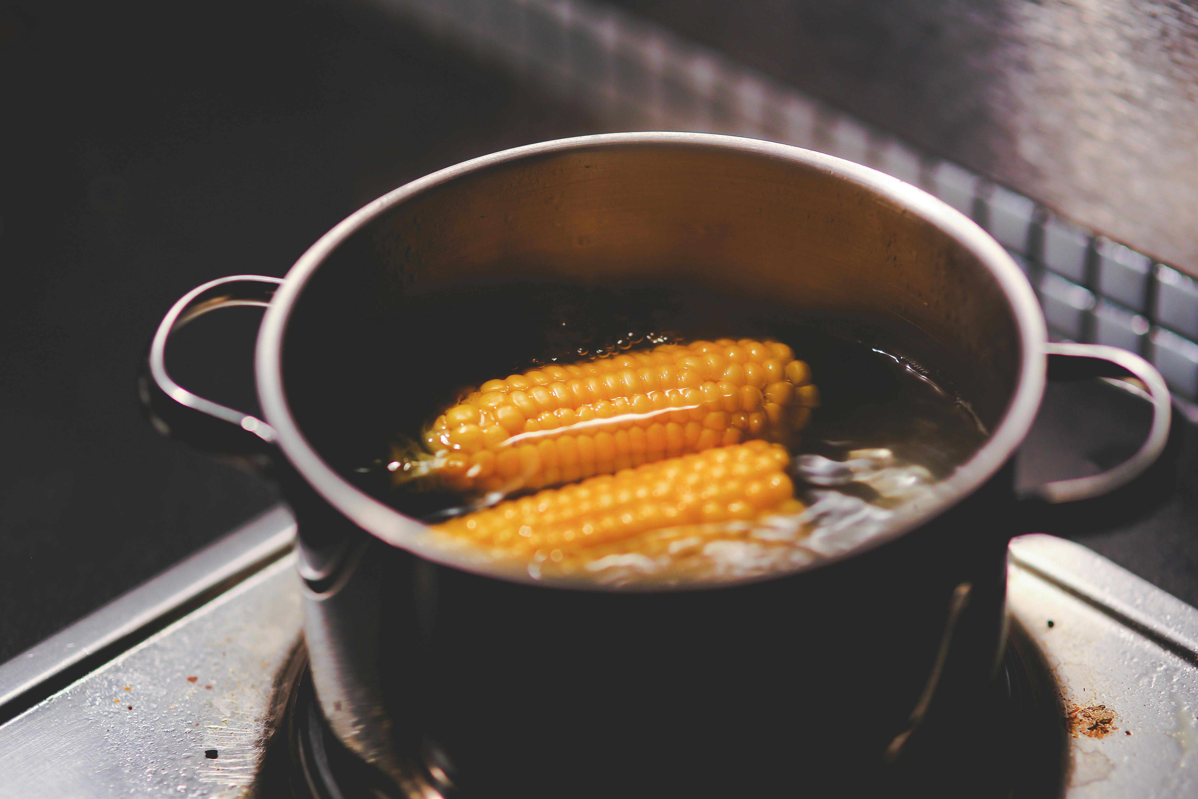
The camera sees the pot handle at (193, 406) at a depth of 34.8 cm.
